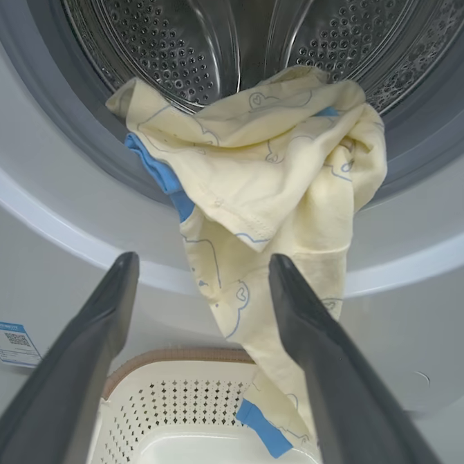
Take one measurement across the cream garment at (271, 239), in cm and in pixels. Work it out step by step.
Real size ≈ 13.7 cm
Edges: (194, 276), (375, 191)
Size in the image = √((375 - 194)² + (276 - 191)²) = 200 px
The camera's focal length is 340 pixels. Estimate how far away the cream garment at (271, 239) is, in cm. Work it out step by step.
Depth = focal length · real size / size in the image = 340 · 13.7 / 200 = 23.3 cm
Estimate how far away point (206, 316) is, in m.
0.313
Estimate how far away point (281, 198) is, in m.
0.210
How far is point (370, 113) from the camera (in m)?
0.229
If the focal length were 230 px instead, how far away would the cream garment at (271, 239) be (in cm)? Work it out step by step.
Depth = focal length · real size / size in the image = 230 · 13.7 / 200 = 15.8 cm
